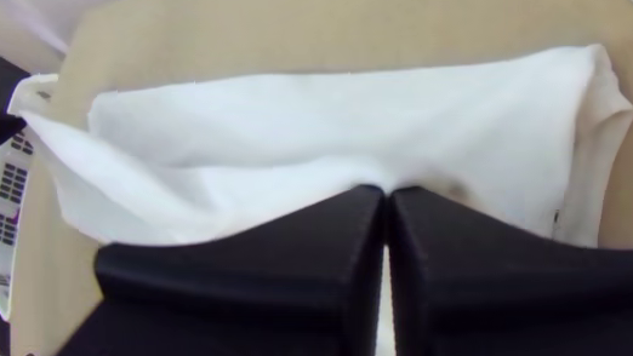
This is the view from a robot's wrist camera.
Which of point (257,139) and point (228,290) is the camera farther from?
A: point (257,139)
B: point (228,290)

A

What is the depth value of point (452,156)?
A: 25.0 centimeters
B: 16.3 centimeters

A

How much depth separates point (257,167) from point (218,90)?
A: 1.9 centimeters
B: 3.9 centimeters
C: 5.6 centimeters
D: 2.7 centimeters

C

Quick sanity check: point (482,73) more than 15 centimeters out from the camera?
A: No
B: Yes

B

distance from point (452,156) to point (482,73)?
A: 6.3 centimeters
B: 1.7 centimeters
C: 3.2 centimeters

A

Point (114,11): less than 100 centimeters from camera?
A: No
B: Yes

B

